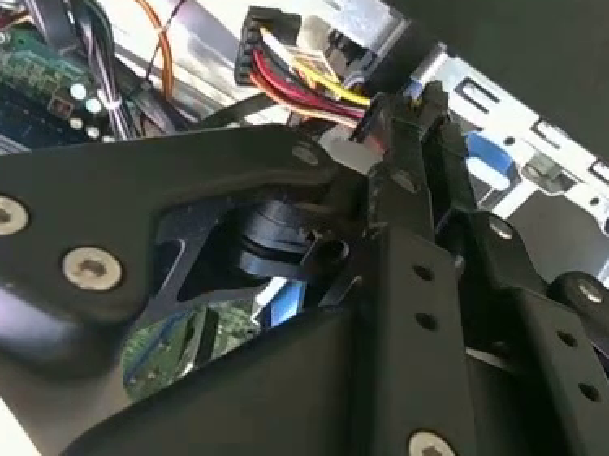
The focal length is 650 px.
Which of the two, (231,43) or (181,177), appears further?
(231,43)

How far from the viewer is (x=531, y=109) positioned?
157mm

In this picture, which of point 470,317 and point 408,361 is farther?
point 470,317

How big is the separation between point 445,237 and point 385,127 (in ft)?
0.09

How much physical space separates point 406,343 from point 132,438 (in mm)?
32

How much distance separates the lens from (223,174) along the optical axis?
0.10 m

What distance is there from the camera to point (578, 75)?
14.9 centimetres

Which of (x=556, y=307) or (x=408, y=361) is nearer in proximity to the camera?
(x=408, y=361)

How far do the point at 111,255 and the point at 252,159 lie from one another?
0.03 metres

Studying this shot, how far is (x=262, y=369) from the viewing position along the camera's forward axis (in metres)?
0.07

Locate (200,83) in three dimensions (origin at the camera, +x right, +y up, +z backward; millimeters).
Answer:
(-55, 78, -348)

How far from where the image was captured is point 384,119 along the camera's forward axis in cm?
14.1

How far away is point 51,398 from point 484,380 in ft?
0.17

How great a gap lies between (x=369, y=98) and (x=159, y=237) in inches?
3.46

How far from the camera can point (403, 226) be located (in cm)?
10.5

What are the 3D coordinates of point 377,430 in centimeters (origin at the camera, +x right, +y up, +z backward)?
(0.7, -2.0, -6.4)

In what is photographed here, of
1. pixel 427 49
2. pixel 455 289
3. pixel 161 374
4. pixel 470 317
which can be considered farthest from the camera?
pixel 161 374

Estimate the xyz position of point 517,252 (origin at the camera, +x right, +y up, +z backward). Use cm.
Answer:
(4.0, -0.5, -11.8)

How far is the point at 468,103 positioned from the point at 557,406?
0.10 metres

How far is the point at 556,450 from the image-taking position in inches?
2.98

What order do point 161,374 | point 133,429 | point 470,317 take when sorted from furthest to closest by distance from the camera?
1. point 161,374
2. point 470,317
3. point 133,429

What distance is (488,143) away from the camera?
18.1cm

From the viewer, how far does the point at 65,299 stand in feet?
0.22
